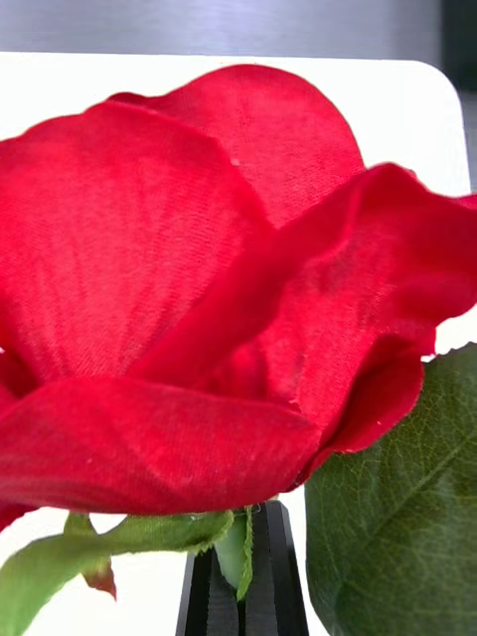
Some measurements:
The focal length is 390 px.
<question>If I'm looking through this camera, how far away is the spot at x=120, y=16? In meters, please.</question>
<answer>~0.345 m.</answer>
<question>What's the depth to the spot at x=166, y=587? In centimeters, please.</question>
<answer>~32.1 cm.</answer>
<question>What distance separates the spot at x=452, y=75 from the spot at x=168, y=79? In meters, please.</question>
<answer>~0.312 m.</answer>
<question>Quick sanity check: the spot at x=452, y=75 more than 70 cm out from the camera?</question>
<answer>No.</answer>
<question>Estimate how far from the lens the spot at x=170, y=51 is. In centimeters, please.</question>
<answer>~35.3 cm.</answer>
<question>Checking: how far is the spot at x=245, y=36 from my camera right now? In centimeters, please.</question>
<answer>~37.2 cm.</answer>
